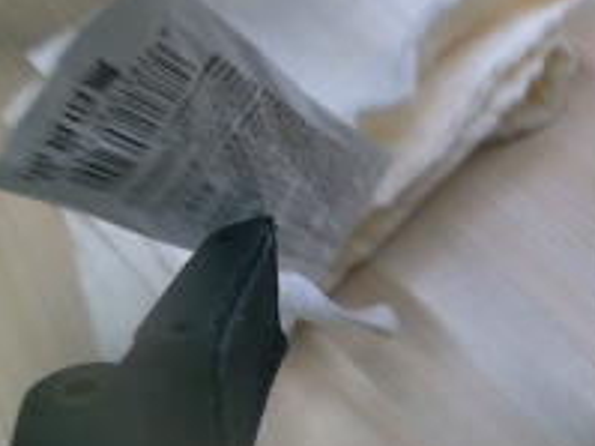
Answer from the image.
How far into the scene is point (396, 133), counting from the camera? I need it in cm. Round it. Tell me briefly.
Maybe 18 cm.

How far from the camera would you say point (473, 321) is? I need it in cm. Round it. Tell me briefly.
Roughly 15 cm.

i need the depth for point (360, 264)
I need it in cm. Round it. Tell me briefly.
About 17 cm.

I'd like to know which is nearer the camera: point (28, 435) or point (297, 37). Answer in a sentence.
I'd say point (28, 435).

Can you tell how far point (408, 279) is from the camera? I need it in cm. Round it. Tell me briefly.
16 cm.

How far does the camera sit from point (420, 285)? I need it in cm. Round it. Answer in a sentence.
It's 16 cm away.

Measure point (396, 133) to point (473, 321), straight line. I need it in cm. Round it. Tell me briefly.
approx 6 cm

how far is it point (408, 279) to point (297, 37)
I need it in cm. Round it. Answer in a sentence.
They're about 10 cm apart.

